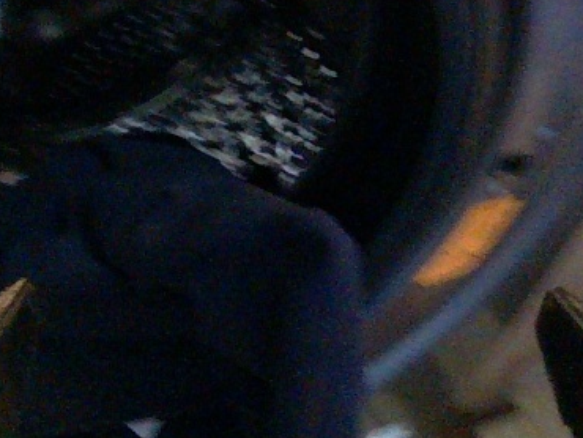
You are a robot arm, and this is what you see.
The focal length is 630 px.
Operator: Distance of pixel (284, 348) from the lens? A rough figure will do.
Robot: Relative to the camera, pixel (284, 348) sits at a depth of 11 inches.
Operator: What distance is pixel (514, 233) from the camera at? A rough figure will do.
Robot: The camera sees pixel (514, 233) at a depth of 15 inches.
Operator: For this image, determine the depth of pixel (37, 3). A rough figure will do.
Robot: In this image, the depth of pixel (37, 3) is roughly 24 inches.
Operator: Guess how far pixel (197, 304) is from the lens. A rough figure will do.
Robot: The distance from the camera to pixel (197, 304) is 12 inches.
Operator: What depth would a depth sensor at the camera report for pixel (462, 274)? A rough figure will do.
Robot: The depth at pixel (462, 274) is 16 inches.
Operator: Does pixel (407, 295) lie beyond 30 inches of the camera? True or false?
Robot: False.
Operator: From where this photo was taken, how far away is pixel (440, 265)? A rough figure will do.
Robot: The distance between the lens and pixel (440, 265) is 15 inches.
